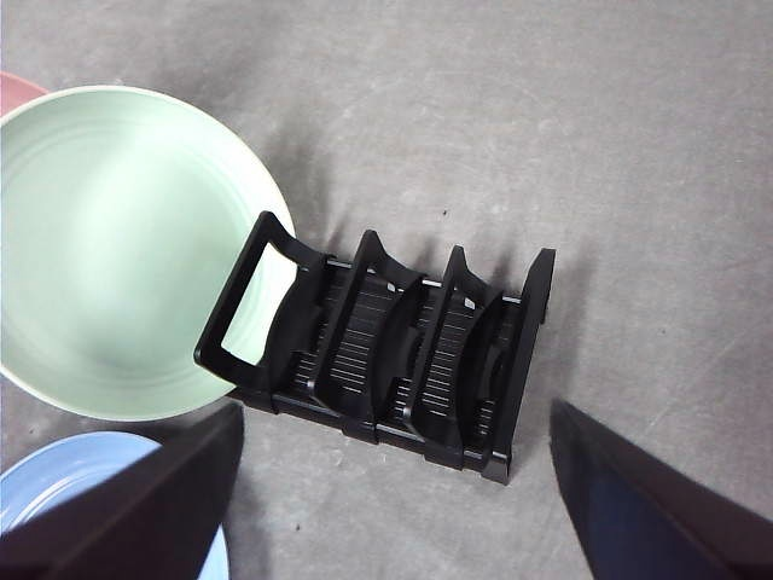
side offset from the jaws to the black rack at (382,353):
left: 0.9 centimeters
sideways offset of the blue plate at (74,464) from fingertips:
left: 21.7 centimeters
the green plate at (135,198) horizontal side vs hand:
left
wrist frame vert delta from the tool axis to the blue plate at (74,464):
down: 17.1 centimeters
the green plate at (135,198) forward separation from the fingertips along the gripper's axis:
24.2 centimeters
